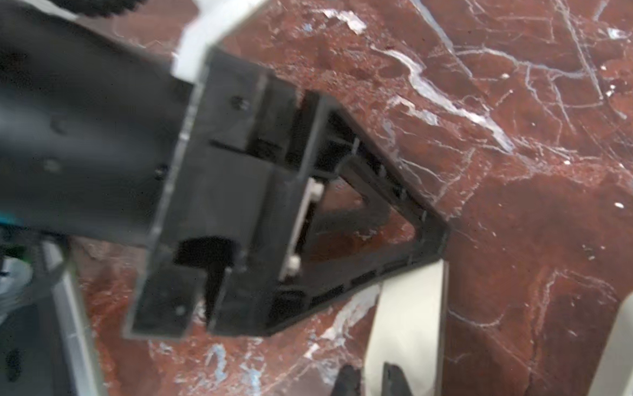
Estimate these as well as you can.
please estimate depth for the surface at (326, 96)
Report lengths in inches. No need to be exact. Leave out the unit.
4

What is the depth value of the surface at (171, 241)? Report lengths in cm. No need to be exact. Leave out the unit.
9

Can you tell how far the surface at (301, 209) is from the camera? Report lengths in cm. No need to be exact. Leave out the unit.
10

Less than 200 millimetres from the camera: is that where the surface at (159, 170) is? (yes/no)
yes

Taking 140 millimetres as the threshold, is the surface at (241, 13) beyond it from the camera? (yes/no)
no

